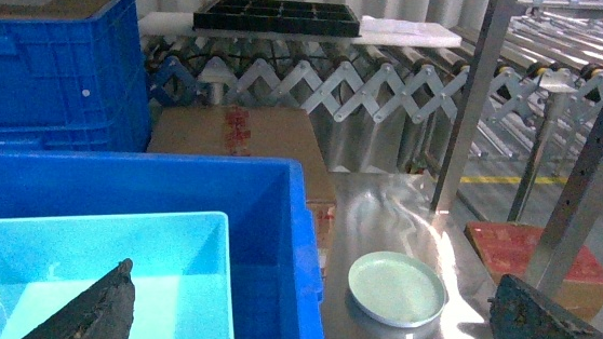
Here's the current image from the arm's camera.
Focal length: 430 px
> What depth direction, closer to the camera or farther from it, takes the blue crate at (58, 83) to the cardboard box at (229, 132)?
Farther
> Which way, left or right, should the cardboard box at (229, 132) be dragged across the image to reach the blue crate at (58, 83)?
Left
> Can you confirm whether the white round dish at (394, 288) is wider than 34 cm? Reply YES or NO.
NO
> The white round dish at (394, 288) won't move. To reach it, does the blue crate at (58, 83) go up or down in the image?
Down
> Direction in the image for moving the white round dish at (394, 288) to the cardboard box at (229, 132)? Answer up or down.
Up
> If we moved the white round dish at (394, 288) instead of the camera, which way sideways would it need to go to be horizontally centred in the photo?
Left
